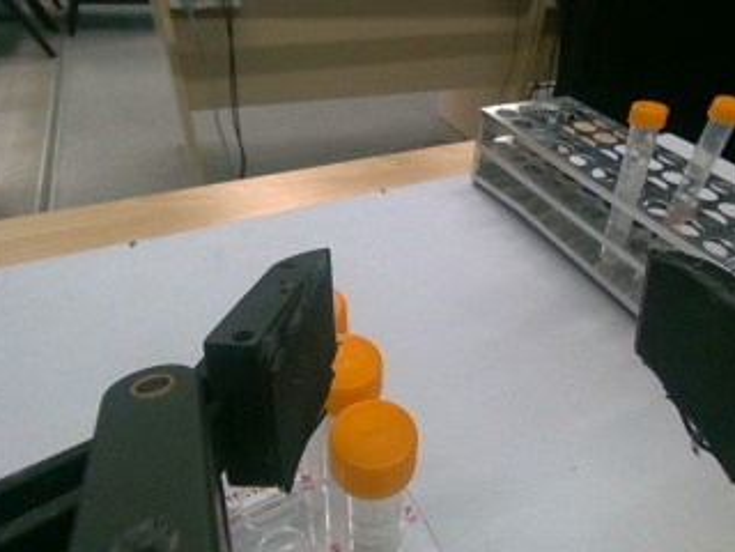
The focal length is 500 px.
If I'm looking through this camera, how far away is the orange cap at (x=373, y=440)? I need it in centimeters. Approximately 11 centimeters
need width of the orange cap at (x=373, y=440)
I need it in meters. Approximately 0.02 meters
